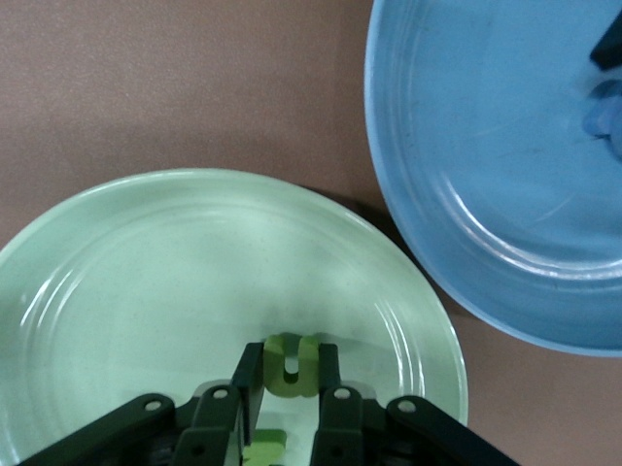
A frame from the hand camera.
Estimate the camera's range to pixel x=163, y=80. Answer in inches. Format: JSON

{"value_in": 5.6}

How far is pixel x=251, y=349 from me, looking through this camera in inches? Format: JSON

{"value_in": 6.0}

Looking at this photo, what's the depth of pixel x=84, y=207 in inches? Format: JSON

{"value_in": 5.0}

